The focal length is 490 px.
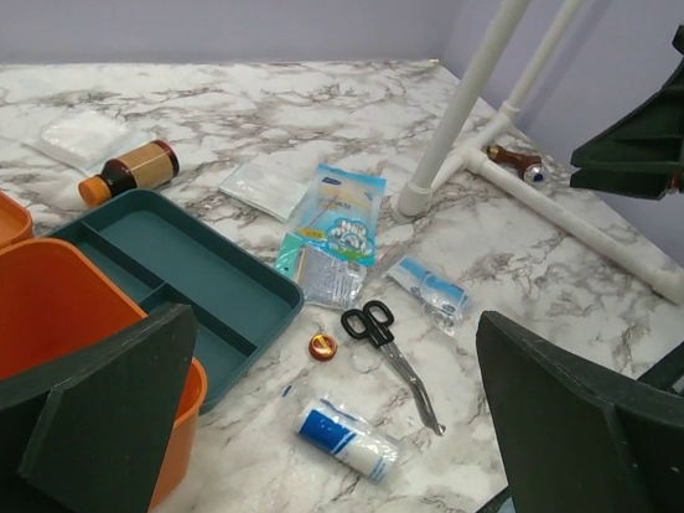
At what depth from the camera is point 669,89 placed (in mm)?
371

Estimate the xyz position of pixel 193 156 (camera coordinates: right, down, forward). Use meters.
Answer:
(-0.182, -0.123, 0.601)

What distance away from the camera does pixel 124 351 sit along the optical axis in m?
0.11

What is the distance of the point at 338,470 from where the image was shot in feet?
1.26

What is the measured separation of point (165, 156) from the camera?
52.3 centimetres

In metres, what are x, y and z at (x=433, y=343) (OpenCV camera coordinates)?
(0.095, 0.091, 0.501)

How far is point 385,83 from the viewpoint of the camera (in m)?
0.90

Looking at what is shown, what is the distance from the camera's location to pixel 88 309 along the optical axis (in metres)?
0.33

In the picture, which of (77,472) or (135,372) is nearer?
(77,472)

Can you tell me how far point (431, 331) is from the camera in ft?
1.68

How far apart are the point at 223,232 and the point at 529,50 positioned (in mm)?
688

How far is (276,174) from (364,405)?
1.016 feet

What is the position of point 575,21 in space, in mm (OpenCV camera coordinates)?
(402, -404, 824)

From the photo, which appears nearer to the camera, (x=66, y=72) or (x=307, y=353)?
(x=307, y=353)

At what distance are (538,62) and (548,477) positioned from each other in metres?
0.85

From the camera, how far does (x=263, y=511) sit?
0.35m

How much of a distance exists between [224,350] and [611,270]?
1.835 ft

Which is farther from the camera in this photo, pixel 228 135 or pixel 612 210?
pixel 612 210

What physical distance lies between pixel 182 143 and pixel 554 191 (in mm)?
587

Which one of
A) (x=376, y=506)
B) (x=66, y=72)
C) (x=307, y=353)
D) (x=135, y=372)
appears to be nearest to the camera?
(x=135, y=372)

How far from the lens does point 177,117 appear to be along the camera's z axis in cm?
64.8

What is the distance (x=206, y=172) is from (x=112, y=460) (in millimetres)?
521

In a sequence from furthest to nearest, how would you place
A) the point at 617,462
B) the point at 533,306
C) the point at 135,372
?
the point at 533,306 > the point at 135,372 > the point at 617,462
